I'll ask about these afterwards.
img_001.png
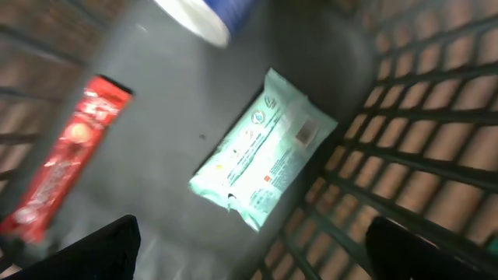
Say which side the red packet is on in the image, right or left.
left
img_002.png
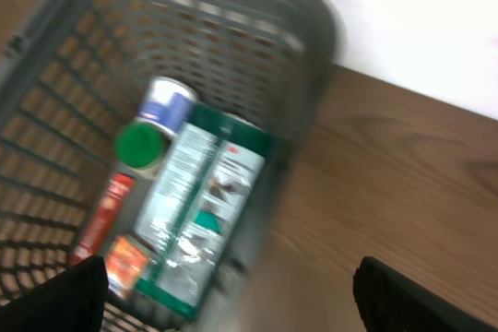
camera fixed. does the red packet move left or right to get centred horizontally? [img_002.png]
right
